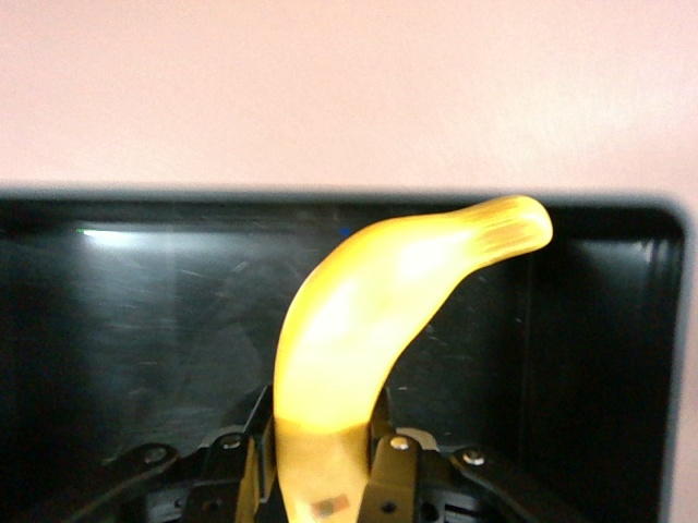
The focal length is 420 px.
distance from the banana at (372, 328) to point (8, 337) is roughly 0.227 m
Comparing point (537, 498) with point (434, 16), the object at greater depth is point (434, 16).
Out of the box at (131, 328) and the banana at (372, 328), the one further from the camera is the box.
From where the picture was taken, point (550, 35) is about 0.216 m away.
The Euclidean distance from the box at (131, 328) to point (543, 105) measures 0.252 m.
